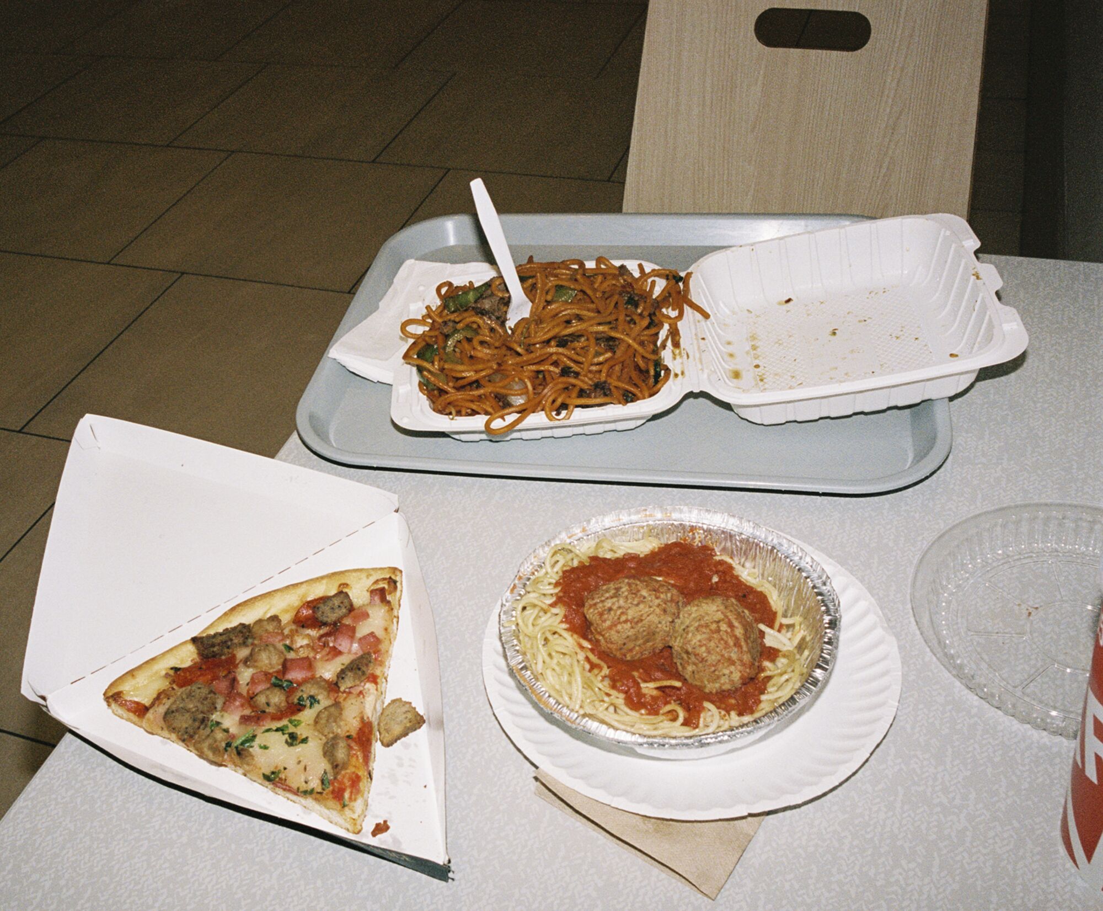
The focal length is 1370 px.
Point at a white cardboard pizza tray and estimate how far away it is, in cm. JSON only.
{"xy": [197, 567], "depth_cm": 79.3}
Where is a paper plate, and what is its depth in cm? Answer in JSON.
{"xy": [738, 770], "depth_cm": 67.4}
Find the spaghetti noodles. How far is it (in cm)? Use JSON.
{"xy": [549, 343], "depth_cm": 90.2}
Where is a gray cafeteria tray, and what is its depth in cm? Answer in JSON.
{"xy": [644, 448], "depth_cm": 86.2}
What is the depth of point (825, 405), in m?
0.824
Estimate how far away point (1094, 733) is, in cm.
59.1
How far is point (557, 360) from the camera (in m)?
0.885
